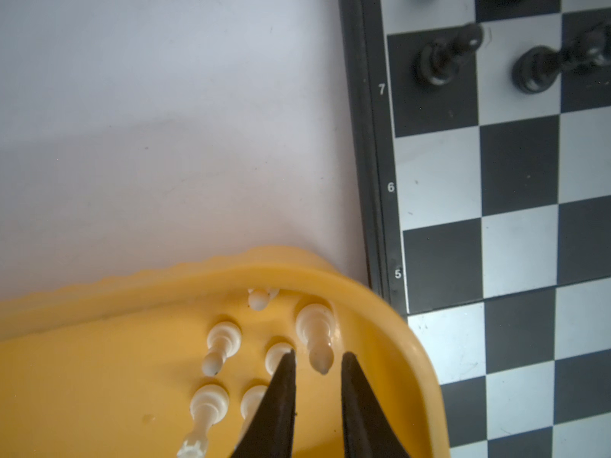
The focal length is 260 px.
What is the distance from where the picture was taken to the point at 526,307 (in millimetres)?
115

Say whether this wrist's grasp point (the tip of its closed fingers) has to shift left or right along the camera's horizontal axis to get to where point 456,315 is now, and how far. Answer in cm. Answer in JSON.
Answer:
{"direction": "right", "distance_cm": 6.5}

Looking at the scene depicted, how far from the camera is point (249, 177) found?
0.395ft

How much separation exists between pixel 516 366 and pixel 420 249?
3.02 inches

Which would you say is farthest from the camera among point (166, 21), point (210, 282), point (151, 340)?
point (151, 340)

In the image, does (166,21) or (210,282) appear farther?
(166,21)

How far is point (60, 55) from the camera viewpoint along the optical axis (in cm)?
11.0

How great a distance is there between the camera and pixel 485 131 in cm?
10.1

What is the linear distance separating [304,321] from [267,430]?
62mm

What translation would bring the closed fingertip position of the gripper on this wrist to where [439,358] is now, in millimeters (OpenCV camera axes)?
(59, 8, 23)

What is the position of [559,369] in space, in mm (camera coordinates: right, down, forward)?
(126, 65, 122)

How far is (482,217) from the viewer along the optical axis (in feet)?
0.352

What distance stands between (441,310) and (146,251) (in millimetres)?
139

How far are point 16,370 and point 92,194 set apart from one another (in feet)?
0.286

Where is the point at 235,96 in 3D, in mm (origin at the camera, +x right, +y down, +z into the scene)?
(-30, -55, 115)

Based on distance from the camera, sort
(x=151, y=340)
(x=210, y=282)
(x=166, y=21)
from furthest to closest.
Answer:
(x=151, y=340), (x=166, y=21), (x=210, y=282)

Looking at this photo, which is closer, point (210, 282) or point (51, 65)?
point (210, 282)

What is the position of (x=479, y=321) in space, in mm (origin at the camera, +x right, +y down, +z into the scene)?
(81, 40, 116)

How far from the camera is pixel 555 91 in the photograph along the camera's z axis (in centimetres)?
9.9

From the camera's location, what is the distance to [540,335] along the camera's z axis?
0.388ft

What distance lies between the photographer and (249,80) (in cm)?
11.4

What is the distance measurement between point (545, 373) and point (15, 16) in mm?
277

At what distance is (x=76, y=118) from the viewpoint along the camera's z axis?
0.115 m

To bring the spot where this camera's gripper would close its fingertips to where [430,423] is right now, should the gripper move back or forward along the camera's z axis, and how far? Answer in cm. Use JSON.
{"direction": "back", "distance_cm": 2.5}

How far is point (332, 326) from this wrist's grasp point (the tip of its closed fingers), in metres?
0.032
